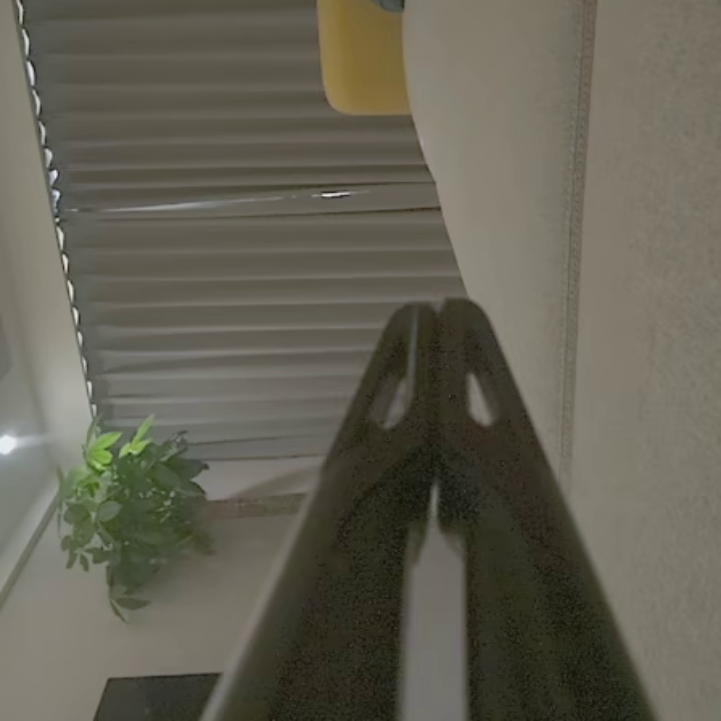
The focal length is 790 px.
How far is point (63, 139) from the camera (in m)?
3.823
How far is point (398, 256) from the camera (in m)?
4.137
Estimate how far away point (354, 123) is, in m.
3.883
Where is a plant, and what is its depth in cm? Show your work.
Location: (132, 499)
Edges: (68, 558), (191, 457)
Size in the image = √((191 − 68)² + (558 − 457)²) = 159 px
True size ≈ 66.8 cm
Distance = focal length × true size ÷ size in the image = 790 × 66.8 ÷ 159 = 331.9 cm
